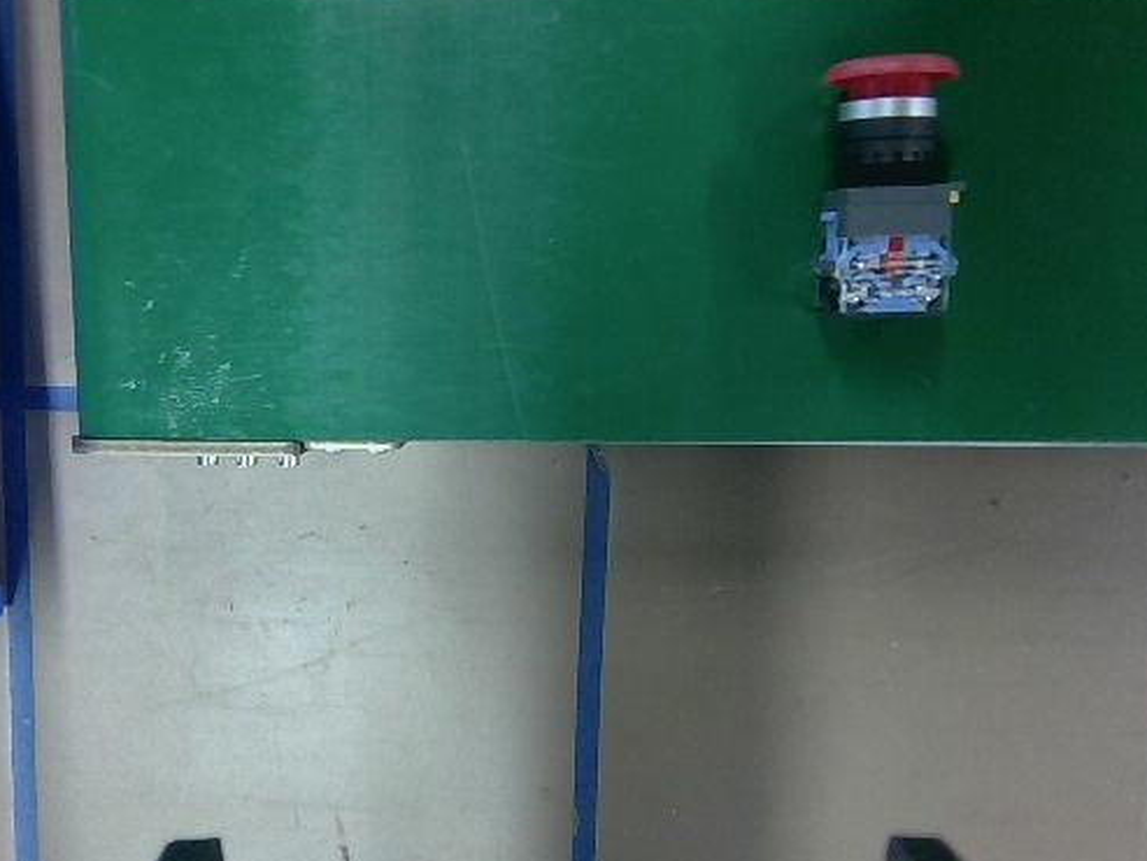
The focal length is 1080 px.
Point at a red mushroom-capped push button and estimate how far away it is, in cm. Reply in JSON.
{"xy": [906, 73], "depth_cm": 34.4}
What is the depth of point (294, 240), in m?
0.362
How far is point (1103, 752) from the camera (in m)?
0.451
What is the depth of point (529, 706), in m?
0.453
